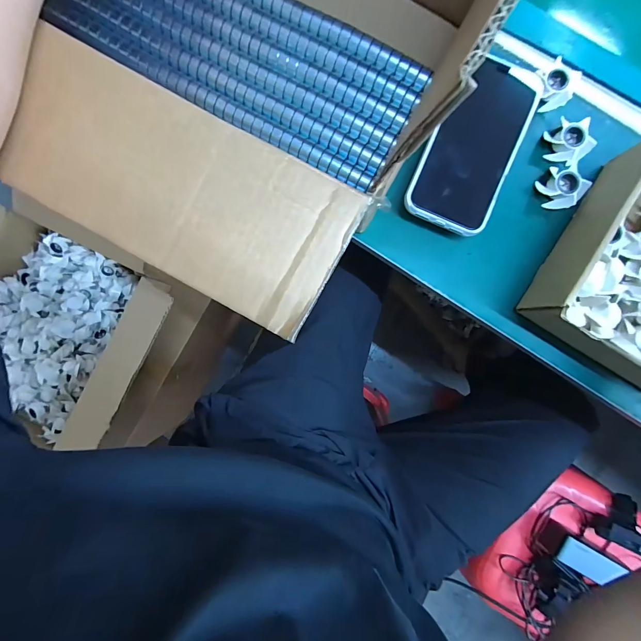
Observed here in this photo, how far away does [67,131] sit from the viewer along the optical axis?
0.783 ft

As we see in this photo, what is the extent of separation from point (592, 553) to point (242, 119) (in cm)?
84.4

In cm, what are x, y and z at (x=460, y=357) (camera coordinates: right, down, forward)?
(39.5, 10.4, 93.5)

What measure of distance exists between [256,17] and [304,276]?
28.0cm

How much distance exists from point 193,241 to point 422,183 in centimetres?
21.9

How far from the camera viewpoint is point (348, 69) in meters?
0.32

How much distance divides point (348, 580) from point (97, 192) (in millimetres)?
367

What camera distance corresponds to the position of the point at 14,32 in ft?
0.72

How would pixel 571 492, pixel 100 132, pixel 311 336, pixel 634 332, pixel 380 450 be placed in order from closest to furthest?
pixel 100 132
pixel 634 332
pixel 311 336
pixel 380 450
pixel 571 492

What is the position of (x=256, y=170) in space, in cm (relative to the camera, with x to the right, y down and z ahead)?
(-4.6, -10.9, 23.9)

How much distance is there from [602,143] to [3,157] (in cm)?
54.1

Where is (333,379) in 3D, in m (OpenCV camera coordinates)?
(0.019, 0.086, 0.486)

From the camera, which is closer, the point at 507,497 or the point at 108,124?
the point at 108,124

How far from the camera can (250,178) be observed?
0.24 metres

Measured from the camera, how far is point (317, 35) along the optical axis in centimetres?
32.2

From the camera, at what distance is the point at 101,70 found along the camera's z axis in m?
0.24

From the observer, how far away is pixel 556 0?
109.4 cm

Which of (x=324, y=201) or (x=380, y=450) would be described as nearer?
(x=324, y=201)

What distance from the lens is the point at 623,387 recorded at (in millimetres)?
344

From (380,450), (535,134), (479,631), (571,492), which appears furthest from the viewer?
(479,631)

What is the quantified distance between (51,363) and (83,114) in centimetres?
55.7

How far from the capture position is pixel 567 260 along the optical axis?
0.31 meters

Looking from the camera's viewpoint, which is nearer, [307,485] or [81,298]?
[307,485]
